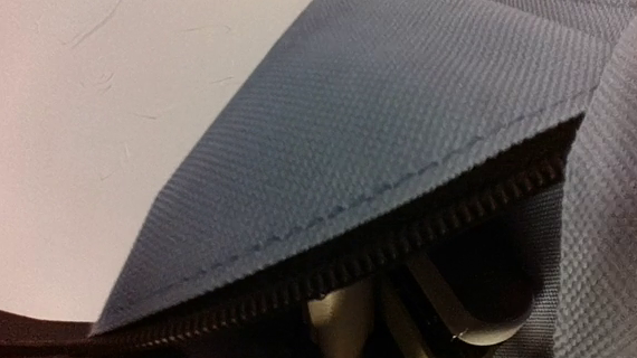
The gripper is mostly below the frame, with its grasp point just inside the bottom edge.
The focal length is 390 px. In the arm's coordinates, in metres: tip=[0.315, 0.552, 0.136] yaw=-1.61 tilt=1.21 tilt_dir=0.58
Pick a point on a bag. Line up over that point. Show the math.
Bag: pixel (496, 79)
Where the gripper would land: (356, 352)
Offset right in the picture ≈ 0.060 m
Offset up in the picture ≈ 0.044 m
Picture right, in the arm's axes = (cos(yaw), sin(yaw)) = (cos(-1.61), sin(-1.61)) = (-0.039, -0.999)
Picture up, in the arm's axes = (-sin(yaw), cos(yaw)) = (0.999, -0.039)
Move = offset right × picture right + offset up × picture up = 0.060 × (-0.039, -0.999) + 0.044 × (0.999, -0.039) = (0.042, -0.062) m
New position = tip + move = (0.315, 0.552) + (0.042, -0.062) = (0.357, 0.490) m
Length of the move = √(0.042² + (-0.062)²) = 0.075 m
Lined up before the move (within 0.02 m)? 0.075 ≥ 0.02, so no
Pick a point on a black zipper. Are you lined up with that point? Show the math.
Black zipper: pixel (531, 167)
Where the gripper would land: (356, 352)
Offset right in the picture ≈ 0.062 m
Offset up in the picture ≈ 0.029 m
Picture right, in the arm's axes = (cos(yaw), sin(yaw)) = (cos(-1.61), sin(-1.61)) = (-0.039, -0.999)
Picture up, in the arm's axes = (-sin(yaw), cos(yaw)) = (0.999, -0.039)
Move = offset right × picture right + offset up × picture up = 0.062 × (-0.039, -0.999) + 0.029 × (0.999, -0.039) = (0.027, -0.063) m
New position = tip + move = (0.315, 0.552) + (0.027, -0.063) = (0.342, 0.489) m
Length of the move = √(0.027² + (-0.063)²) = 0.069 m
Lined up (within 0.02 m)? 0.069 ≥ 0.02, so no
